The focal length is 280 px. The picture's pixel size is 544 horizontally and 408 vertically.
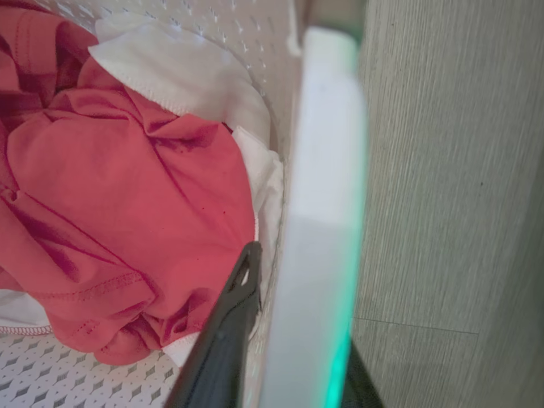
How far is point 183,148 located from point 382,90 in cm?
13.9

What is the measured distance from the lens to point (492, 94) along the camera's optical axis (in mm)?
182

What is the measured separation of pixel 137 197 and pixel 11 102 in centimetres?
10.0

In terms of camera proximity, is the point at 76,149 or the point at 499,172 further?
the point at 499,172

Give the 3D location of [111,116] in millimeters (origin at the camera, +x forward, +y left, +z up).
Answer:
(163, 94, 51)

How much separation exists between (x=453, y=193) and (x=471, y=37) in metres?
0.103

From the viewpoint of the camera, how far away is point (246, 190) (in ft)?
0.508

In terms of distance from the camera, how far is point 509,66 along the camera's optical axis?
0.177 metres

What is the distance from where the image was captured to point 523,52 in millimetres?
174

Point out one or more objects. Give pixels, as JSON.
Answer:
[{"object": "white side handle", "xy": [324, 170]}]

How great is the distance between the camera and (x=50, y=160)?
156mm

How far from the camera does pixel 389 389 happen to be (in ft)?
0.774

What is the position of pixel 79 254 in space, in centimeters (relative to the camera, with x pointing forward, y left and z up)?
(16.2, 11.2, -2.9)

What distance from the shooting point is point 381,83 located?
0.628ft

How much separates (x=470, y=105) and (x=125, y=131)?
0.722ft

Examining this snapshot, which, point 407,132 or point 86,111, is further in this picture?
point 407,132

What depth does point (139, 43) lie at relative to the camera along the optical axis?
14.2cm

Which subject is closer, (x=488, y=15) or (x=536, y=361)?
(x=488, y=15)
